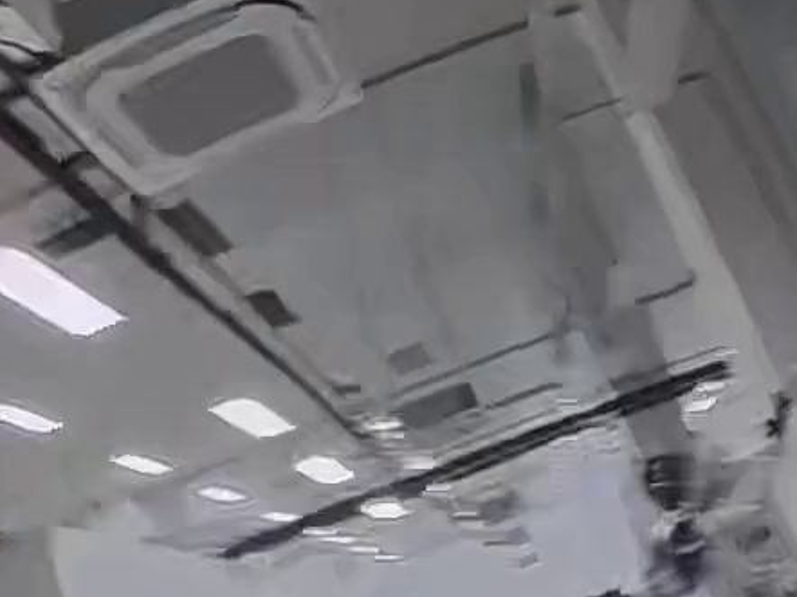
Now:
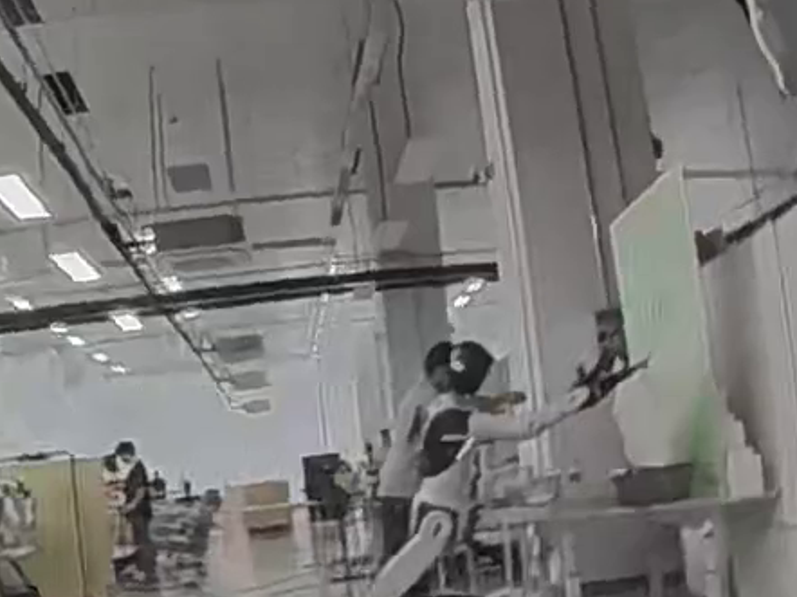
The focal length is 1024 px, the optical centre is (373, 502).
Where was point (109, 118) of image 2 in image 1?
[320, 321]
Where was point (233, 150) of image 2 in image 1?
[445, 321]
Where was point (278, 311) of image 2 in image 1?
[527, 463]
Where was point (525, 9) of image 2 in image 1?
[684, 107]
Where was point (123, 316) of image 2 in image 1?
[380, 505]
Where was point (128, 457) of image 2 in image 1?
out of view
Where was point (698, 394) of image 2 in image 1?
out of view
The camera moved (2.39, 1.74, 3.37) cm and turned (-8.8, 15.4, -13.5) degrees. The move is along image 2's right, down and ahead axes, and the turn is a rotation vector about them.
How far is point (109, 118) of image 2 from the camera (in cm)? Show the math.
Match in image 1: (320, 321)
Lens distortion: too large to triangulate
Depth by eye ≈ 822.9 cm
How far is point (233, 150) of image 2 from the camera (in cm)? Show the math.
Match in image 1: (445, 321)
Lens distortion: too large to triangulate
Depth by eye ≈ 810.1 cm
